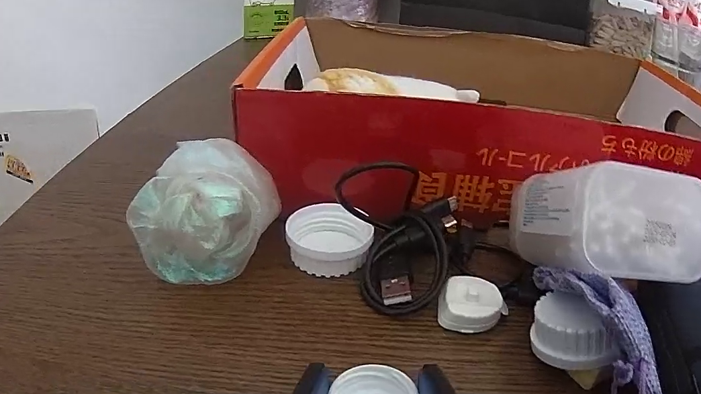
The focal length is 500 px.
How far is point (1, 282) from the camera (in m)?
0.21
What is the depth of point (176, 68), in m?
0.81
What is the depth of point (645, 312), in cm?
19.6
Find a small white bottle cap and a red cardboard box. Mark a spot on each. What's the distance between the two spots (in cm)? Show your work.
Small white bottle cap: at (329, 241), depth ≈ 22.8 cm
Red cardboard box: at (564, 123), depth ≈ 22.8 cm
Difference in the image plane ≈ 12.7 cm
Depth difference = 22.8 - 22.8 = 0.0 cm
Total distance = √(difference in the image plane² + depth difference²) = √(12.7² + 0.0²) = 12.7 cm
